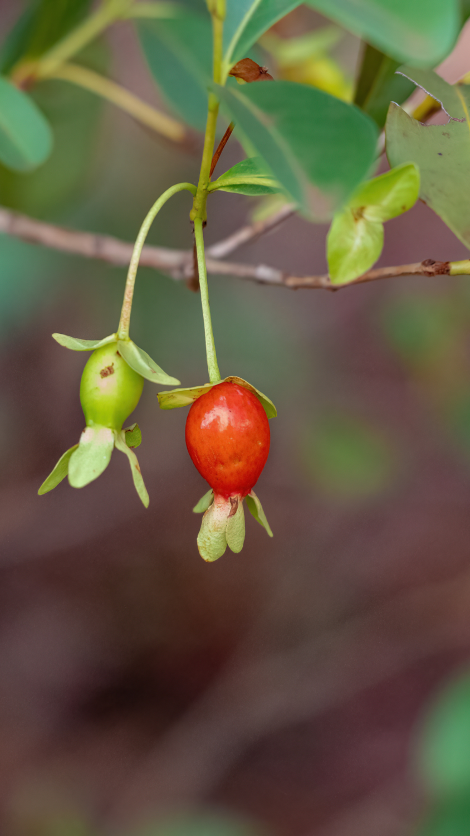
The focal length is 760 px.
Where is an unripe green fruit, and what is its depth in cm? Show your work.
Pixel: (108, 388)
Edges: (108, 426), (110, 343)
Span in pixels = √((110 - 108)² + (426 - 343)²) = 83 px
True span ≈ 1.3 cm
Distance from the camera = focal length × true span / span in pixels = 760 × 1.3 / 83 = 11.9 cm
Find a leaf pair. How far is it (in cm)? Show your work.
Pixel: (126, 354)
Edges: (53, 334), (178, 380)
Span in pixels = √((178 - 53)² + (380 - 334)²) = 133 px
True span ≈ 2.0 cm
Distance from the camera = focal length × true span / span in pixels = 760 × 2.0 / 133 = 11.4 cm
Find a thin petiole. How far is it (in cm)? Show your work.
Pixel: (138, 252)
Edges: (118, 337), (178, 183)
Span in pixels = √((178 - 118)² + (337 - 183)²) = 165 px
True span ≈ 2.6 cm
Distance from the camera = focal length × true span / span in pixels = 760 × 2.6 / 165 = 12.0 cm
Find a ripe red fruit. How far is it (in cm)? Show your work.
Pixel: (228, 438)
Edges: (224, 382), (234, 496)
Span in pixels = √((234 - 224)² + (496 - 382)²) = 114 px
True span ≈ 1.7 cm
Distance from the camera = focal length × true span / span in pixels = 760 × 1.7 / 114 = 11.3 cm
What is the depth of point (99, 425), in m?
0.118
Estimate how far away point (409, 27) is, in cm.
8.8
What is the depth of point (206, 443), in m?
0.116
